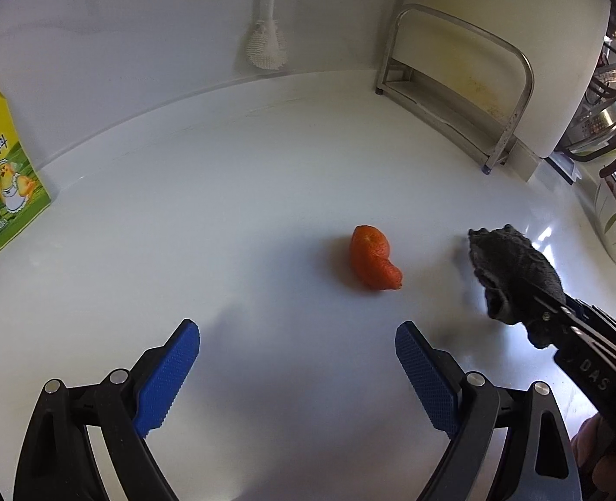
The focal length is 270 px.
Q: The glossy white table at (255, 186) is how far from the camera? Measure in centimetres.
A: 22
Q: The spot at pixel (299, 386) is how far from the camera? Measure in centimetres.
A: 13
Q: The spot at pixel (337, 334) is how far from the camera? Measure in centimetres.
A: 15
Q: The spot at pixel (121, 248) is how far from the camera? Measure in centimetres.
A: 17
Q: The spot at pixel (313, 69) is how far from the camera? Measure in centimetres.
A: 29
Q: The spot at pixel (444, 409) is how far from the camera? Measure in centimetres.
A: 6
